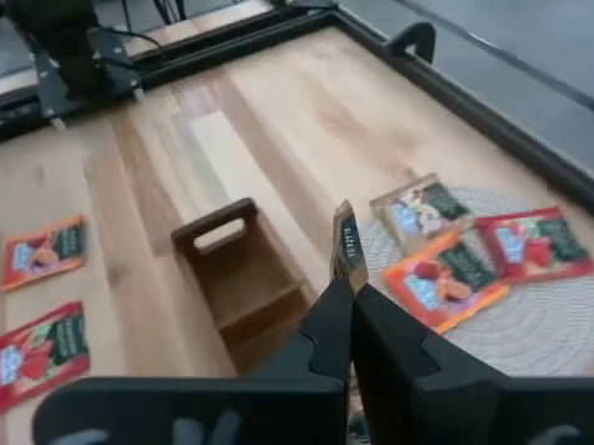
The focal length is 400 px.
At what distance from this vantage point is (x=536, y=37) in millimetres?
2121

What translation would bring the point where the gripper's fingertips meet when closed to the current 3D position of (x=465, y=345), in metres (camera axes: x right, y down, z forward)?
(0.106, 0.069, 0.173)

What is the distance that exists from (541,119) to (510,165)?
1.620 m

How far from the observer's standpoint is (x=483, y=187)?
1.229 ft

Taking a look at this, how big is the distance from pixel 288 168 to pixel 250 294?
0.155 meters

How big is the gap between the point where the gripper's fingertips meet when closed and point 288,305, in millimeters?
191

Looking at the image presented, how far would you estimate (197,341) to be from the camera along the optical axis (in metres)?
0.318

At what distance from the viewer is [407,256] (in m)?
0.329

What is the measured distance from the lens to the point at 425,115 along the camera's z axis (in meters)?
0.460

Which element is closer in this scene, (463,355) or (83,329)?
(463,355)

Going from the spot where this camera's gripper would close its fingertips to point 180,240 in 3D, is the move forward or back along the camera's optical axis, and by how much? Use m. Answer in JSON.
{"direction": "forward", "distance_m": 0.199}

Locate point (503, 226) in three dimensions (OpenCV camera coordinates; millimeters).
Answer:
(174, 4, 332)

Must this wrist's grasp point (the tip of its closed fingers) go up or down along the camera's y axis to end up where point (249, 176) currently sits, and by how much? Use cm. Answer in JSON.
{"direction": "up", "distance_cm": 6.8}

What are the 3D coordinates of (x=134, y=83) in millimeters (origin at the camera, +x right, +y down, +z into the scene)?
(-210, -180, 527)

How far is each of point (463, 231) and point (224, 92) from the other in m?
0.357

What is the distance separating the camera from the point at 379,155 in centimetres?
42.7

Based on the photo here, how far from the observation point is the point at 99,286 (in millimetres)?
362

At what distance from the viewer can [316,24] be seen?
2.004 ft

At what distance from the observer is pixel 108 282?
36.4 centimetres

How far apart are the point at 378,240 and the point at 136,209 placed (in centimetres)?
24.6

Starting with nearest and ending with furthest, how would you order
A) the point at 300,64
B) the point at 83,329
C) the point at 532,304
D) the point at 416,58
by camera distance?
the point at 532,304, the point at 83,329, the point at 416,58, the point at 300,64

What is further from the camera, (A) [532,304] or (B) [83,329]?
(B) [83,329]

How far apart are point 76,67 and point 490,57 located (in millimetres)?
2115

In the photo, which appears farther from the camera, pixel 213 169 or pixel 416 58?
pixel 416 58

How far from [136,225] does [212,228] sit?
0.130 meters

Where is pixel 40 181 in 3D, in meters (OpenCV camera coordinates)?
(-0.290, -0.047, 0.463)

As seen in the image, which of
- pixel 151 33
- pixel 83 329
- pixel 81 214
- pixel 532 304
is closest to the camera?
pixel 532 304
